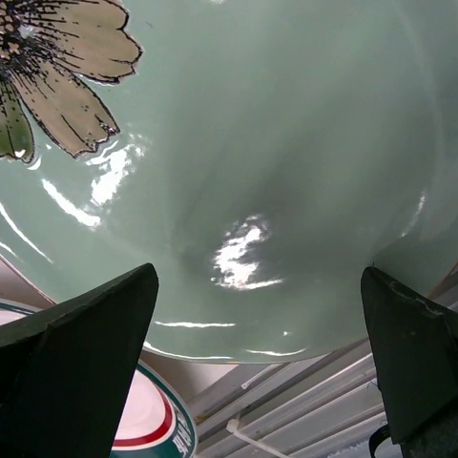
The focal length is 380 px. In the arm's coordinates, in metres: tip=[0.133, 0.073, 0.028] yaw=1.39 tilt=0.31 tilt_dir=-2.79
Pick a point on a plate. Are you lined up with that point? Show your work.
Plate: at (260, 148)
Where the gripper would land: (264, 258)
Error right in the image ≈ -0.002 m
Error up in the image ≈ 0.048 m
Image right, in the arm's axes = (cos(yaw), sin(yaw)) = (cos(1.39), sin(1.39)) = (0.180, 0.984)
Image up, in the arm's axes = (-sin(yaw), cos(yaw)) = (-0.984, 0.180)
Move = error right · image right + error up · image up = -0.002 · (0.180, 0.984) + 0.048 · (-0.984, 0.180) = (-0.048, 0.007) m
New position = tip + move = (0.133, 0.073) + (-0.048, 0.007) = (0.085, 0.080) m
Distance to move = √((-0.048)² + 0.007²) = 0.049 m
Lined up (within 0.02 m)? 0.049 ≥ 0.02, so no
